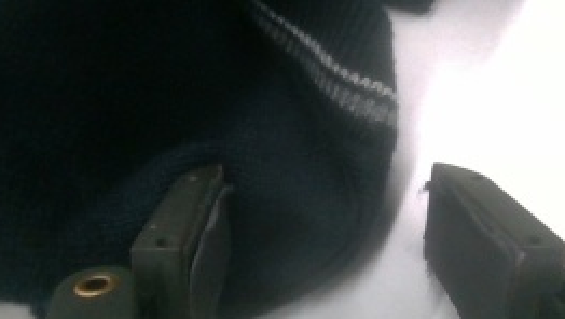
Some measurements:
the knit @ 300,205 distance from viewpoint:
10.1 cm
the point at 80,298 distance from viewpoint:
6.4 cm
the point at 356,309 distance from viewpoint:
11.0 cm
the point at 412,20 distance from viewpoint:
15.6 cm
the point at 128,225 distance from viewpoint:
9.3 cm
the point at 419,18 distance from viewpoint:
15.7 cm
